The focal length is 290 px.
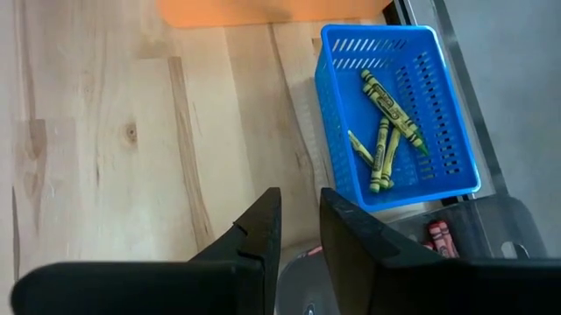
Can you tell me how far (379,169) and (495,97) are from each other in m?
1.64

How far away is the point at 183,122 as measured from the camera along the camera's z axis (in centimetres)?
24.6

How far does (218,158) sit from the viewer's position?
0.804 feet

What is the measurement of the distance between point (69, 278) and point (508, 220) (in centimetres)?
27.0

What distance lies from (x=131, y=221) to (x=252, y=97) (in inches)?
5.71

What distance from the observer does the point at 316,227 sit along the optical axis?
0.821 ft

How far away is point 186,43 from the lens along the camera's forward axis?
0.26m

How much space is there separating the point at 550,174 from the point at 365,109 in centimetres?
173.5

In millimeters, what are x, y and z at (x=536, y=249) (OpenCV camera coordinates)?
(186, 68, 204)

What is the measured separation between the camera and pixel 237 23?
278 mm

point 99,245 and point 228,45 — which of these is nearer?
point 99,245

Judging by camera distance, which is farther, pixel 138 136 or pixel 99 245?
pixel 138 136

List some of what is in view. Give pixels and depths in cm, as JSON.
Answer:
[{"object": "blue bin", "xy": [456, 150], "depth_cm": 24.5}]

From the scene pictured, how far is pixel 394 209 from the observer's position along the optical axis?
0.881 feet

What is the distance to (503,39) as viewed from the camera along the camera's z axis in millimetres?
1593

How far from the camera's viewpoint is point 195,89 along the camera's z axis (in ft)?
0.83

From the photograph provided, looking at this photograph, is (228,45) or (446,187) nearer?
(446,187)

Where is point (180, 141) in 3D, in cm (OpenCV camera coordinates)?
(-8.3, -1.2, 24.1)
